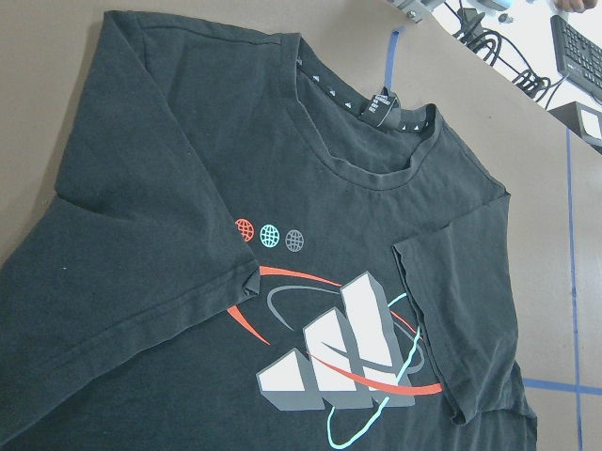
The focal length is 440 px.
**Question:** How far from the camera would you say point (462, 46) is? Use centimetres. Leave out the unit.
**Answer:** 55.3

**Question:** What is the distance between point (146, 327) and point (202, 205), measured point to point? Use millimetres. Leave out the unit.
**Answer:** 90

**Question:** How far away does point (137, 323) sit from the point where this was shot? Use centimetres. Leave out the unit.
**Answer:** 27.2

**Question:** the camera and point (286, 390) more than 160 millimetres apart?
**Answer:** yep

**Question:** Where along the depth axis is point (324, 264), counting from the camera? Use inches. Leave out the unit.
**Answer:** 14.5

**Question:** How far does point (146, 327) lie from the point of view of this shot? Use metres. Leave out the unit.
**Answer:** 0.275

